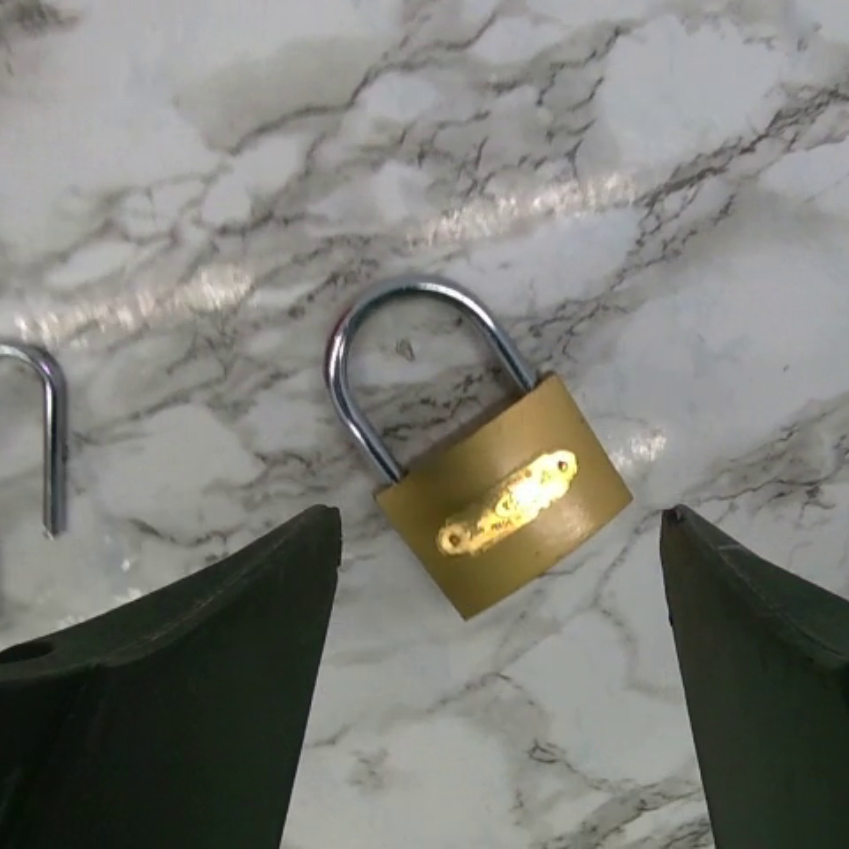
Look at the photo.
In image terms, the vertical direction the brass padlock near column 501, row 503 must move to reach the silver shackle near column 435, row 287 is up.
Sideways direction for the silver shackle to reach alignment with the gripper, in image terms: right.
